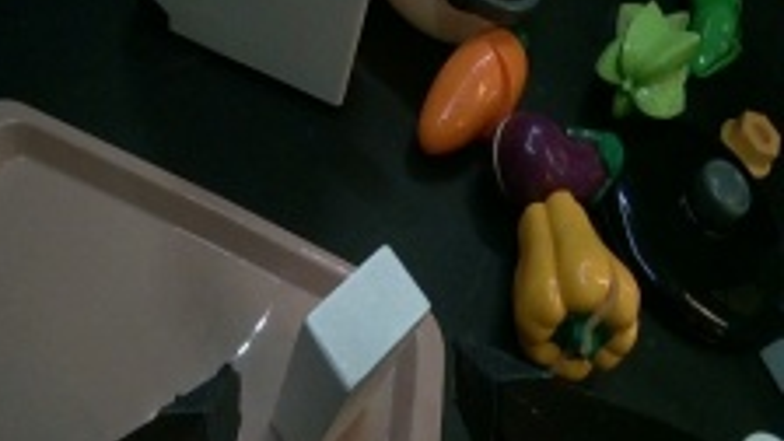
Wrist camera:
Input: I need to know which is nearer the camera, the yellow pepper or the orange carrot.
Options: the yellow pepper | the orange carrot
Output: the yellow pepper
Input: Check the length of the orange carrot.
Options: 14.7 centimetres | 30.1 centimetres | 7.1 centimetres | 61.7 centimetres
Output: 7.1 centimetres
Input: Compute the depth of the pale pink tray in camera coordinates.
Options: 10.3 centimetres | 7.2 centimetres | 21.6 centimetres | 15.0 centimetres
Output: 21.6 centimetres
